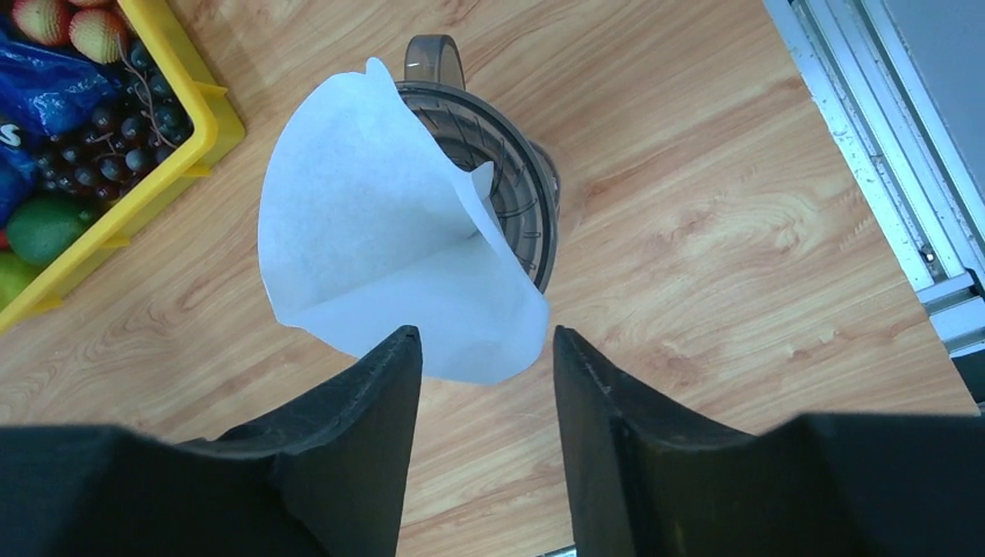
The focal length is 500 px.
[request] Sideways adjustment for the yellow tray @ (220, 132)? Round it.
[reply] About 21 cm left.
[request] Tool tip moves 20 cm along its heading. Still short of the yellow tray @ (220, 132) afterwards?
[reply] yep
